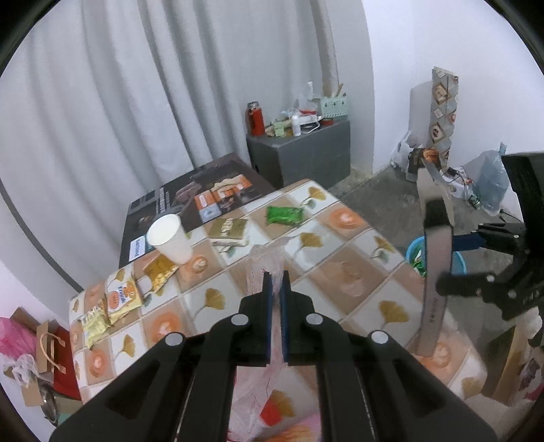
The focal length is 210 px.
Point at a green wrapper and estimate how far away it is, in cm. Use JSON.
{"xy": [276, 215], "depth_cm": 40.5}
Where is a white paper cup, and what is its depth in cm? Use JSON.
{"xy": [165, 235], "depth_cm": 33.7}
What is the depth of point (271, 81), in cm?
97.3
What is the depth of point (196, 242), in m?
0.421
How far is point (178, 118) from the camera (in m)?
0.743
